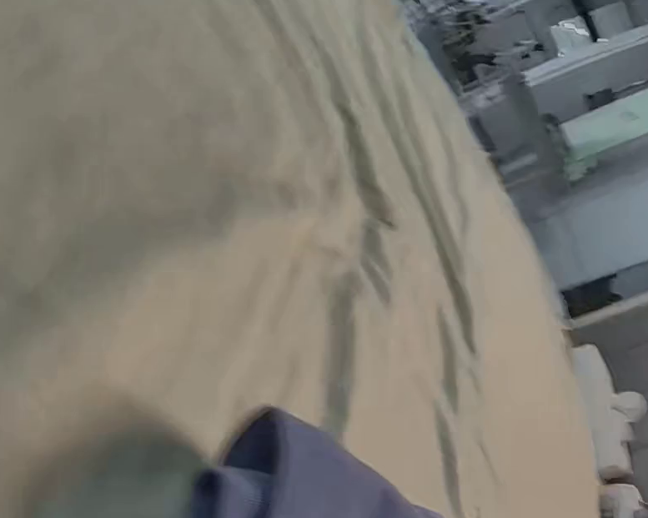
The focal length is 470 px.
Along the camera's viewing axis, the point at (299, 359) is 162 mm out.
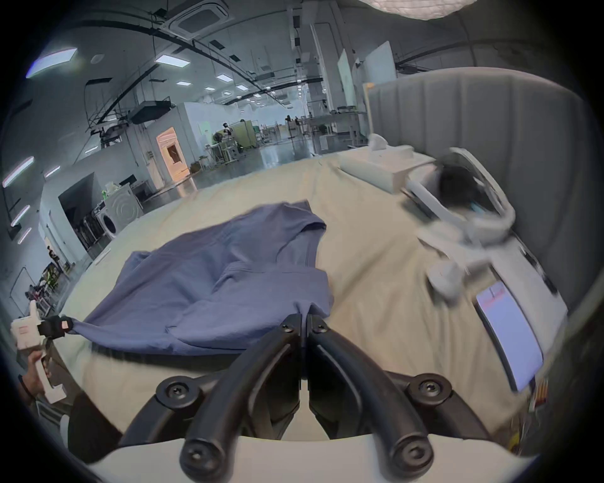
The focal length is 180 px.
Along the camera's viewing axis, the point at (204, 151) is 5577 mm out.
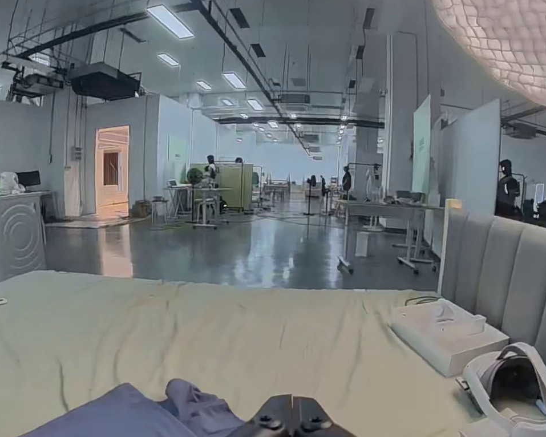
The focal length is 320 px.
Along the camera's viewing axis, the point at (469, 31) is 966 mm out.
